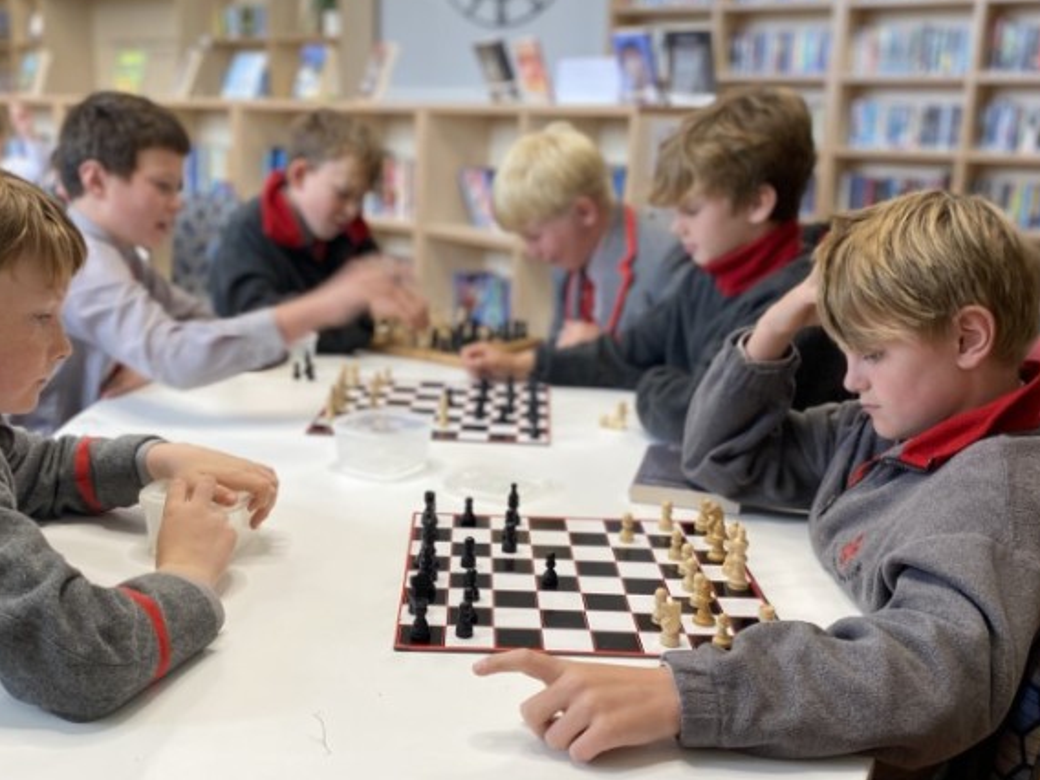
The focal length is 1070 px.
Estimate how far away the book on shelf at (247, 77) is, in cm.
617.6
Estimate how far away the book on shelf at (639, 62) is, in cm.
373.6
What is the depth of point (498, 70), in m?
4.273
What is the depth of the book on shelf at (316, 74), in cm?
613.7
